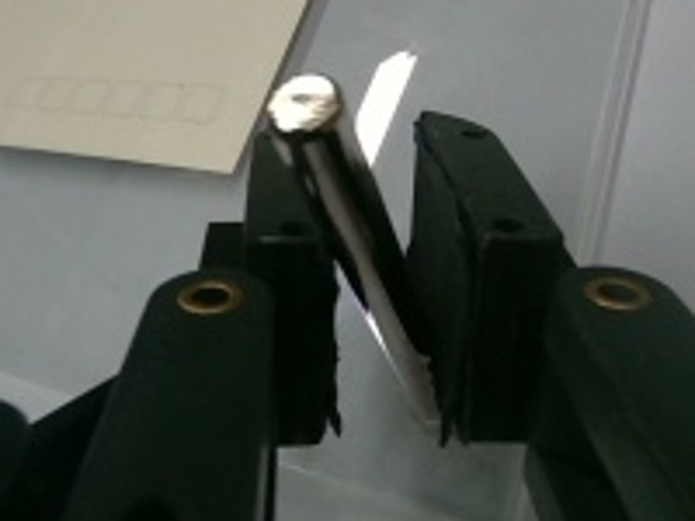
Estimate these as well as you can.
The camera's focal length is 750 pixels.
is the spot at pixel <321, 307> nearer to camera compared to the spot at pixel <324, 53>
Yep.
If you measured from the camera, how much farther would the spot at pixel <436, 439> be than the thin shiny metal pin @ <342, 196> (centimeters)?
2.6 cm.
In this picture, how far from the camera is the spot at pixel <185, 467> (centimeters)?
5.6 cm.
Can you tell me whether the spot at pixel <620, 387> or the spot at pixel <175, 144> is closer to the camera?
The spot at pixel <620, 387>.
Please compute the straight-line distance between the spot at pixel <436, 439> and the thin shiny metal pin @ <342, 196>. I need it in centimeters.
4.3 cm.
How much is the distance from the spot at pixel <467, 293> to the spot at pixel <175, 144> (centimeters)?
9.1 cm.
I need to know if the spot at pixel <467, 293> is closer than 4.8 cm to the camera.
Nope.
